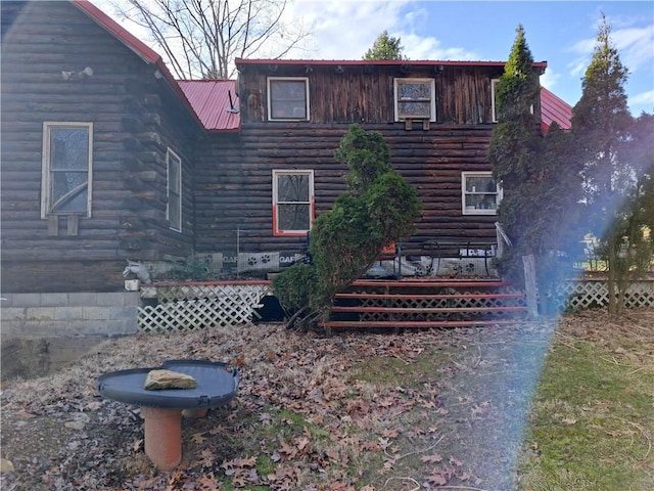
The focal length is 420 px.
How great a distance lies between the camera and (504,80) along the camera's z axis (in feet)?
21.8

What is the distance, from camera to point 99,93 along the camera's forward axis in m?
6.83

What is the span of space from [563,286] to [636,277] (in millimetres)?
1001

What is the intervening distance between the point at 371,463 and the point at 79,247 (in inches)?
225

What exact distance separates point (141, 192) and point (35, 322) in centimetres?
253

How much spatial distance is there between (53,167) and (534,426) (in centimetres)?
740

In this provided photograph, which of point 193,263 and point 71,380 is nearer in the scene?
point 71,380

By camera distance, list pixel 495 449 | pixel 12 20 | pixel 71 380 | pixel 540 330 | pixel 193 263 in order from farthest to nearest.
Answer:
pixel 193 263
pixel 12 20
pixel 540 330
pixel 71 380
pixel 495 449

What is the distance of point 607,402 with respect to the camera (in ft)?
11.9

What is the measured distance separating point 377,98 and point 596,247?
6.36m

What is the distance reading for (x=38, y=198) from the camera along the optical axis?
6586mm

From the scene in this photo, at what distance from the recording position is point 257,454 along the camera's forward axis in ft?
10.2

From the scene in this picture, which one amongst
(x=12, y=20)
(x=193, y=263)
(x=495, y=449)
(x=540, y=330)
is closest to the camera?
(x=495, y=449)

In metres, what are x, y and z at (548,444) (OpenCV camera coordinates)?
(1.61, 1.45, 3.07)

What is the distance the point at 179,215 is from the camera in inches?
356

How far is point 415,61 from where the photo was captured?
10422 millimetres

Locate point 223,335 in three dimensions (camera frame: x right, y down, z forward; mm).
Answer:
(-1511, 1303, 6137)

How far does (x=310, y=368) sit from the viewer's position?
4535 millimetres

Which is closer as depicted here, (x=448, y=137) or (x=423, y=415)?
(x=423, y=415)

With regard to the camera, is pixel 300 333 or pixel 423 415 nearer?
pixel 423 415

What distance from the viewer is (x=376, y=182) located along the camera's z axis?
5.11 meters

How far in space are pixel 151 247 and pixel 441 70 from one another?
8179 mm

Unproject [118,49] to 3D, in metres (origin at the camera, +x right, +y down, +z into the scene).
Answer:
(-3.41, -3.19, 6.87)
